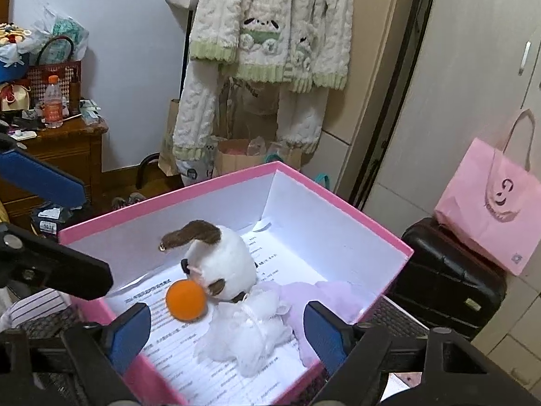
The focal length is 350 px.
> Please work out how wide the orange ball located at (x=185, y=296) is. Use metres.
0.043
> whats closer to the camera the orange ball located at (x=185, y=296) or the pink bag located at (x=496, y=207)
orange ball
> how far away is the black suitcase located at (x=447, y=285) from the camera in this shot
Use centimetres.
79.4
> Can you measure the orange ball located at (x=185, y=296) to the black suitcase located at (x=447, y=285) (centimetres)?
78.5
